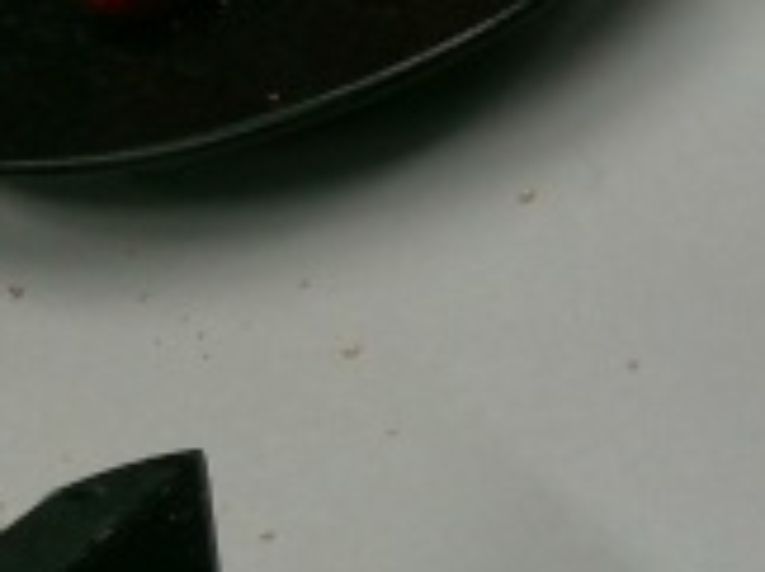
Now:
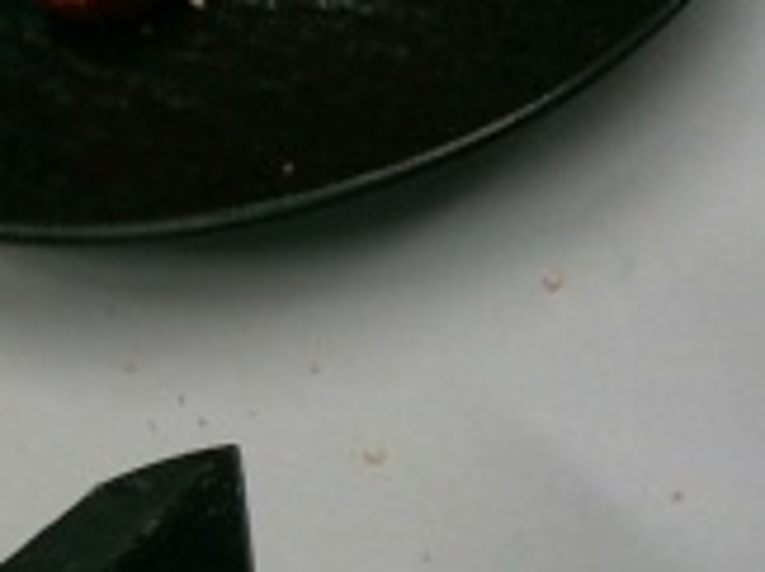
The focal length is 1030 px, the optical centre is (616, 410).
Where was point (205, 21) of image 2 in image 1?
[227, 12]
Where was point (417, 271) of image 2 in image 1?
[404, 198]
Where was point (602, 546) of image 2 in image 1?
[559, 411]
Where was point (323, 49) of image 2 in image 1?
[324, 18]
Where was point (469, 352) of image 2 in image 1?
[446, 259]
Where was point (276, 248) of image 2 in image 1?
[279, 191]
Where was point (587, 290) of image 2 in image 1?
[559, 199]
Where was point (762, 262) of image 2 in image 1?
[728, 161]
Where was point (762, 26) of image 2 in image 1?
out of view
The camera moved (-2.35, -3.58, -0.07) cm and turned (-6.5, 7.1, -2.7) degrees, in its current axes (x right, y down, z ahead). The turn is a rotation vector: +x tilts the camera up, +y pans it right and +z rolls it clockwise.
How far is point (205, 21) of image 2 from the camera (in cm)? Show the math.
Same point in image 1: (227, 12)
Lens distortion: small
With the camera's turn undone = (227, 12) rotated by (6.5, -7.1, 2.7) degrees = (71, -181)
Disparity in y = -181 - 21 = -202 px
Pixels from centre = -181 - 410 = -591 px
Depth = (focal length × move down - pixels from centre × move ahead) / disparity = (1030 × (-3.58) - (-591) × (-0.07)) / (-202) = (-3687.4 - 41.37) / (-202) = -3728.77 / (-202) = 18.5 cm
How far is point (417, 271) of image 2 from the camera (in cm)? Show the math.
Same point in image 1: (404, 198)
Lens distortion: small
With the camera's turn undone = (404, 198) rotated by (6.5, -7.1, 2.7) degrees = (271, 49)
Disparity in y = 49 - 271 = -222 px
Pixels from centre = 49 - 410 = -361 px
Depth = (focal length × move down - pixels from centre × move ahead) / disparity = (1030 × (-3.58) - (-361) × (-0.07)) / (-222) = (-3687.4 - 25.27) / (-222) = -3712.67 / (-222) = 16.7 cm
